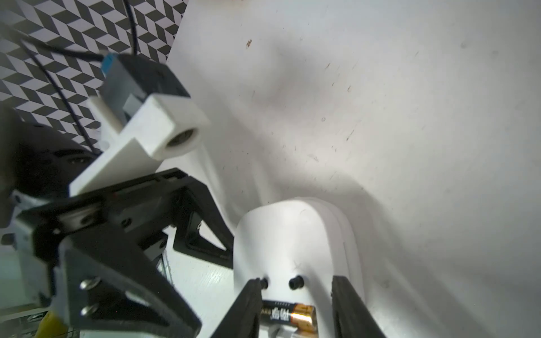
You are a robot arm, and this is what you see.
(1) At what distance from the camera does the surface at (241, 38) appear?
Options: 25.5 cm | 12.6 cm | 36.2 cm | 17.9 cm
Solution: 25.5 cm
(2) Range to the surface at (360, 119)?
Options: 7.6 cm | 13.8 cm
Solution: 13.8 cm
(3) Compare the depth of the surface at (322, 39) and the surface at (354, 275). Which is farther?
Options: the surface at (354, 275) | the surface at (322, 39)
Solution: the surface at (322, 39)
